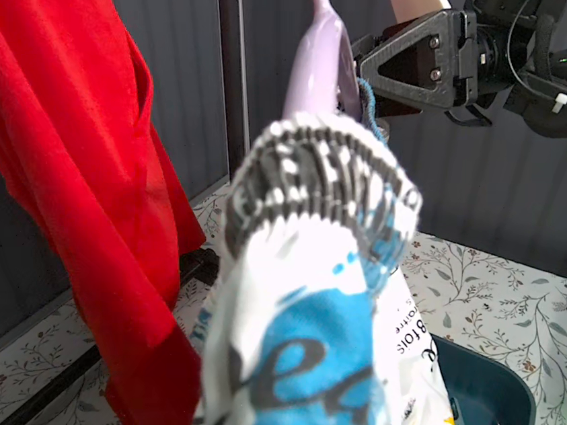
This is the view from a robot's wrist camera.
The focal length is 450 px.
Prompt: how far behind point column 9, row 25, depth-wise, is point column 520, row 58, in metres?
Response: about 0.190 m

Prompt: What depth does the camera see point column 539, row 148 at, in metres?
Response: about 0.724 m

Prompt: What's the depth to point column 56, row 280, in metres?
Response: about 0.724 m

Prompt: Please tell me the depth of point column 520, row 143 as seen from the camera. (in metres)
Response: about 0.738 m

Prompt: What depth does the camera see point column 391, row 178 at, in metres?
Response: about 0.105 m

Prompt: how far away is point column 430, row 245 from the camera in this shot
(in metres)
Response: about 0.815 m

